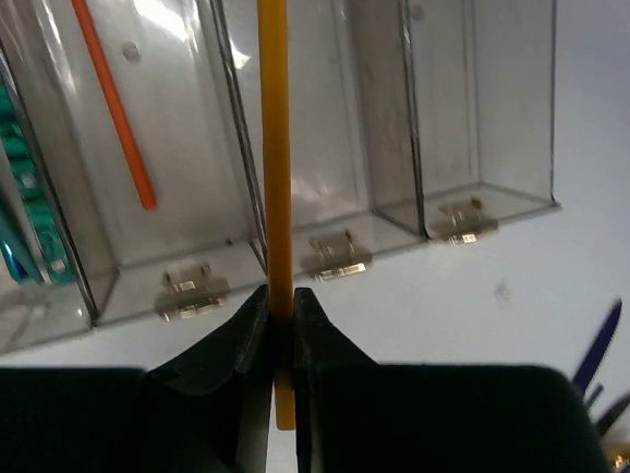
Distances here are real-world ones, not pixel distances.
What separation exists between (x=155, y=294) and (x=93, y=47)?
123 millimetres

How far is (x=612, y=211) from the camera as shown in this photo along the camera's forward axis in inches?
12.86

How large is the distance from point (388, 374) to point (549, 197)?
0.309 m

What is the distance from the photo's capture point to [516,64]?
10.71 inches

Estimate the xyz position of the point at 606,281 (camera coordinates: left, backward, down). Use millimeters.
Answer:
(-234, -344, 36)

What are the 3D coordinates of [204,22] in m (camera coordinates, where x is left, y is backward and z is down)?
(0.056, -0.215, -0.108)

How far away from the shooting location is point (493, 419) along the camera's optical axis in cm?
3.1

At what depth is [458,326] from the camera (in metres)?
0.314

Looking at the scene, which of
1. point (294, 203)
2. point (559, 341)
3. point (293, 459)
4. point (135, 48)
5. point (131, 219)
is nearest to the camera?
point (135, 48)

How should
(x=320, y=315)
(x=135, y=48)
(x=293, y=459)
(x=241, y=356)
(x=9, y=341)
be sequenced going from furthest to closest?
(x=293, y=459) → (x=135, y=48) → (x=9, y=341) → (x=320, y=315) → (x=241, y=356)

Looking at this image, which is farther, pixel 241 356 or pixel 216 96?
pixel 216 96

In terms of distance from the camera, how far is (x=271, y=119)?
8.9 centimetres

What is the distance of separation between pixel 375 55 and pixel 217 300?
0.506ft

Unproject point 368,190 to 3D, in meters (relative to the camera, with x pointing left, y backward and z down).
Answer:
(-0.033, -0.266, -0.029)

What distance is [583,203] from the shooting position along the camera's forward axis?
31.7 centimetres

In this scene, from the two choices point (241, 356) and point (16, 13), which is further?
point (16, 13)

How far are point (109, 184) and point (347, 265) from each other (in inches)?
5.19

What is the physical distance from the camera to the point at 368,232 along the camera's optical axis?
0.253 meters

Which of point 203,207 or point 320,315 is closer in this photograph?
point 320,315

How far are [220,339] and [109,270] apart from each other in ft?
0.543

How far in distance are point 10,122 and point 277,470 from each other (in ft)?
0.894

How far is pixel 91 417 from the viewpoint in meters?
0.035

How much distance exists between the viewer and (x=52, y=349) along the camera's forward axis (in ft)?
0.776
